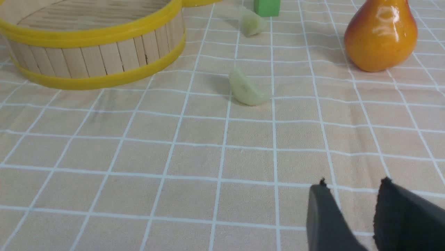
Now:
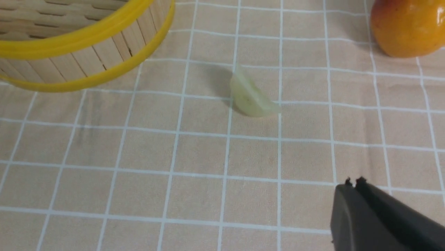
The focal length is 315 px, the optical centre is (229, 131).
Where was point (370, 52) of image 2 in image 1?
[348, 69]
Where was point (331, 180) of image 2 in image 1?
[324, 148]
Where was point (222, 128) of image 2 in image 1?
[221, 113]
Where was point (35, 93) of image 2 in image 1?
[59, 90]
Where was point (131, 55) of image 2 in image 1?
[147, 63]
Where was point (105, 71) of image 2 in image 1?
[123, 72]
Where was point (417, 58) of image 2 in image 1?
[388, 72]
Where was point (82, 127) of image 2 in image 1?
[96, 111]
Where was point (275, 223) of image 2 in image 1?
[272, 180]
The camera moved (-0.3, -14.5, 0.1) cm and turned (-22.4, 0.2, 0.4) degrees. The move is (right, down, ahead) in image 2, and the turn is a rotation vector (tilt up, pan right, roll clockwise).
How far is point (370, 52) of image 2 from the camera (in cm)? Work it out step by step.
Match in image 1: (348, 69)
Lens distortion: small
With the camera's turn undone = (348, 69) rotated by (22.4, -0.2, -0.4) degrees = (367, -79)
Disparity in y = -79 − 52 = -131 px
Pixels from centre = -79 − 131 = -210 px
Depth = (focal length × move down − pixels from centre × move ahead) ÷ disparity = (315 × (-14.5) − (-210) × 0.1) ÷ (-131) = (-4567.5 − (-21)) ÷ (-131) = -4546.5 ÷ (-131) = 34.7 cm
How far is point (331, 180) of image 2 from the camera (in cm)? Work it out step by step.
Match in image 1: (324, 148)
Lens distortion: small
With the camera's turn undone = (324, 148) rotated by (22.4, -0.2, -0.4) degrees = (328, 20)
Disparity in y = 20 − 180 = -160 px
Pixels from centre = 20 − 131 = -111 px
Depth = (focal length × move down − pixels from centre × move ahead) ÷ disparity = (315 × (-14.5) − (-111) × 0.1) ÷ (-160) = (-4567.5 − (-11.1)) ÷ (-160) = -4556.4 ÷ (-160) = 28.5 cm
